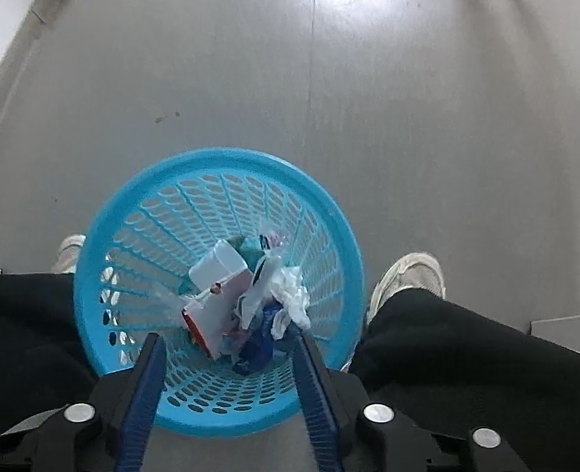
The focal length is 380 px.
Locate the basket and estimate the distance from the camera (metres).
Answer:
[133, 208], 0.355 metres

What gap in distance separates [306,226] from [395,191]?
264mm

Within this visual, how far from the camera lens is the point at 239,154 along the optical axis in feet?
1.128

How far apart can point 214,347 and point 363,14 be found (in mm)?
717

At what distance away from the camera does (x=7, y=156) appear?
0.631 meters

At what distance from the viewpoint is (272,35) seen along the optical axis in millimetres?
689

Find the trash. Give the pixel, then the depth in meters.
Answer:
(227, 304), 0.459 meters

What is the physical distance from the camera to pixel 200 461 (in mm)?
485

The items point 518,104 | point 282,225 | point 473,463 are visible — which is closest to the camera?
point 473,463

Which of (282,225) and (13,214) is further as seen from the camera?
(13,214)

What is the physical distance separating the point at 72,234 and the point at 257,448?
47.7cm

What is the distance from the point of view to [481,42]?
0.691 metres

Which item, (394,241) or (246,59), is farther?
(246,59)

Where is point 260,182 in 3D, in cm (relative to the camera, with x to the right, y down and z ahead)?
(-2.9, -5.3, 36.8)

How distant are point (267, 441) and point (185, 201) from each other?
0.363 meters

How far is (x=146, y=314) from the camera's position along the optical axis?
423 millimetres

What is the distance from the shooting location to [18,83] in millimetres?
680

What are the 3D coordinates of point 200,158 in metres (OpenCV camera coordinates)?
(-0.084, -0.075, 0.348)

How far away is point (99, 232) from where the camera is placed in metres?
0.334
